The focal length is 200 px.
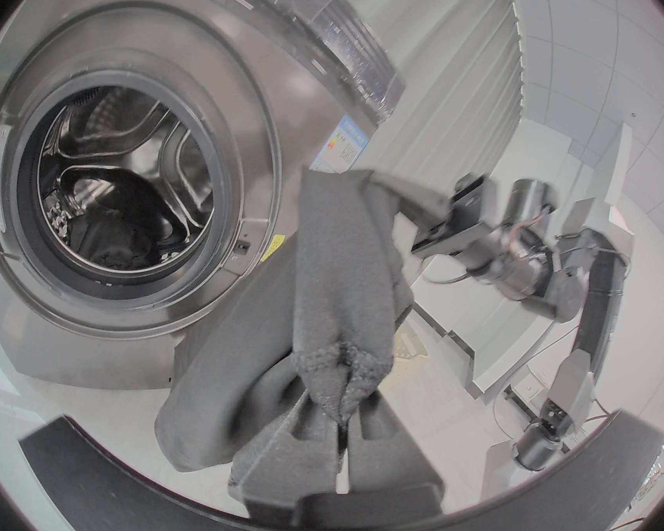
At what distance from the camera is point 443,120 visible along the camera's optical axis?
0.883 metres

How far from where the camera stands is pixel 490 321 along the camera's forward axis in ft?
6.061

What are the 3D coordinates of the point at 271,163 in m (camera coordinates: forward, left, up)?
(0.236, 0.078, 0.130)

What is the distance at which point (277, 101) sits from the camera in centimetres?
18.5

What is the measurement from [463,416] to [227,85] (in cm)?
168.7

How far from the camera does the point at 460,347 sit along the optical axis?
6.654ft

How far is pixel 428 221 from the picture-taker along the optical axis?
162mm

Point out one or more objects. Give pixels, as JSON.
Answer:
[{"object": "garment", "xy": [338, 325]}]

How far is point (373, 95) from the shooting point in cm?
22.4

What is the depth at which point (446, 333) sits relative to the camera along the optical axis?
207.9cm

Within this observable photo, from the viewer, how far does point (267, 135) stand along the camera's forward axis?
20.9 centimetres

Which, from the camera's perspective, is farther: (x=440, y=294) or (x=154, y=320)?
(x=440, y=294)

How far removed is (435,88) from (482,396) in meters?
2.174

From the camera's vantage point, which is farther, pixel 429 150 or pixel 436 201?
pixel 429 150

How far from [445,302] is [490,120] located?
6.131ft

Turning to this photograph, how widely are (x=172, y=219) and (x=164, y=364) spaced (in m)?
0.356

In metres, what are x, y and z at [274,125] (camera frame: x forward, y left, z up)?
(0.203, 0.069, 0.165)

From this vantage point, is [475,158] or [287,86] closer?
[287,86]
